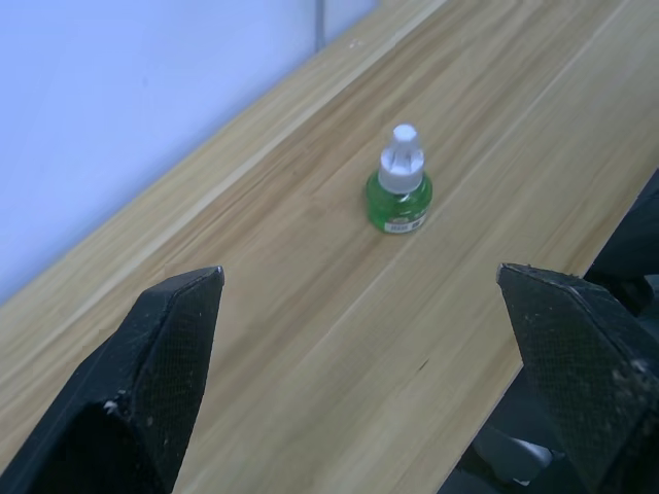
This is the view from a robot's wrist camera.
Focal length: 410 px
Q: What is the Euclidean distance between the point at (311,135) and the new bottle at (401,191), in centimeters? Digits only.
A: 12.8
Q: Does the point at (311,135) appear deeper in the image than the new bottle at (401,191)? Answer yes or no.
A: yes
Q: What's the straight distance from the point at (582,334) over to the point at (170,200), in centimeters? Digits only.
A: 31.5
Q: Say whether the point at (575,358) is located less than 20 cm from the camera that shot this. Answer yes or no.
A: yes
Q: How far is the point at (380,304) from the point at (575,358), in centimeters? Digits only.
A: 19.0
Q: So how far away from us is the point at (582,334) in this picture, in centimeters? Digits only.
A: 7.0
